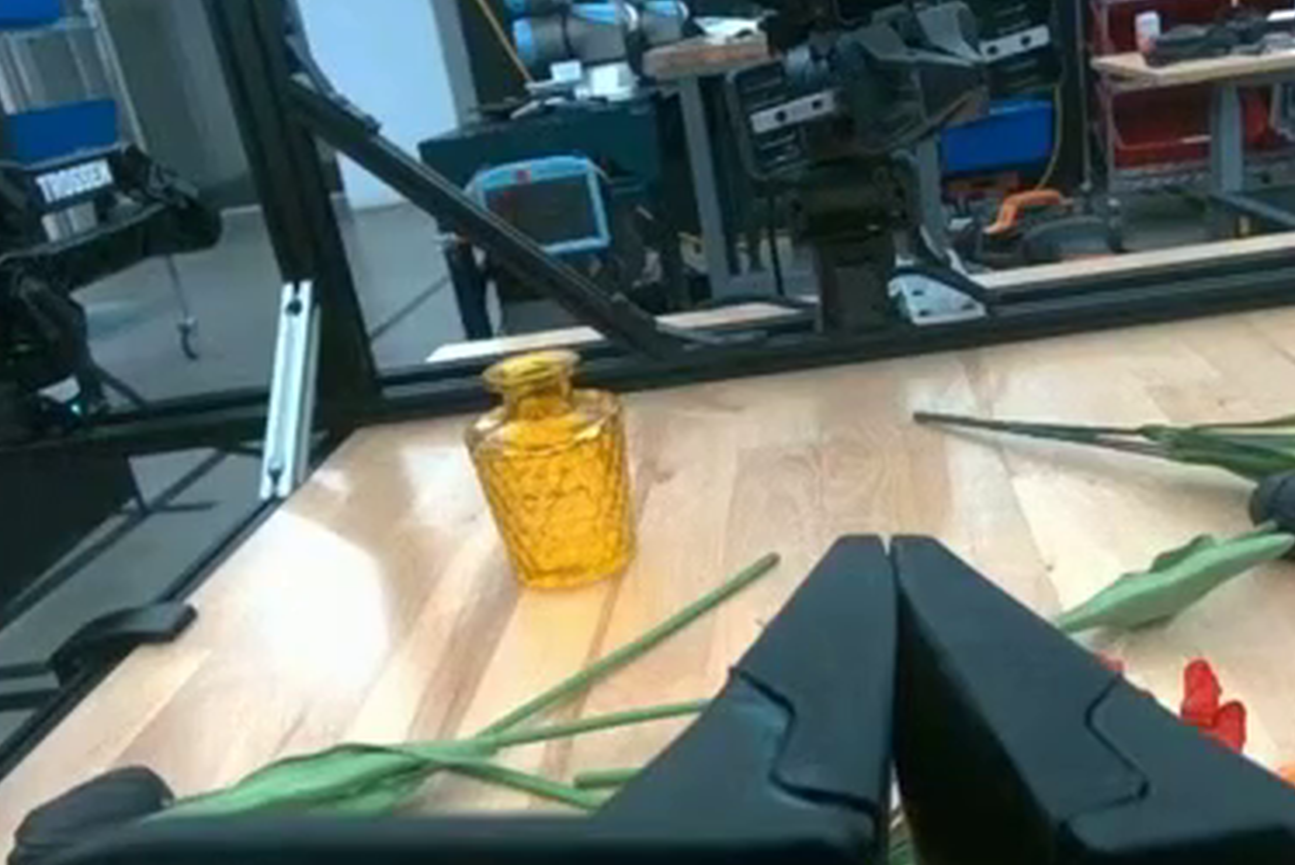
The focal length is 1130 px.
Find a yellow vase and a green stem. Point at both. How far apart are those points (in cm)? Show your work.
Yellow vase: pixel (546, 442), depth ~ 49.4 cm
Green stem: pixel (716, 599), depth ~ 48.5 cm
Difference in the image plane ~ 10.1 cm
Depth difference = 49.4 - 48.5 = 0.9 cm
Total distance = sqrt(difference in the image plane**2 + depth difference**2) = sqrt(10.1**2 + 0.9**2) = 10.1 cm
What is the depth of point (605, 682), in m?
0.440
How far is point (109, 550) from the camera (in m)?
2.903
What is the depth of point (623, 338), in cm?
77.0
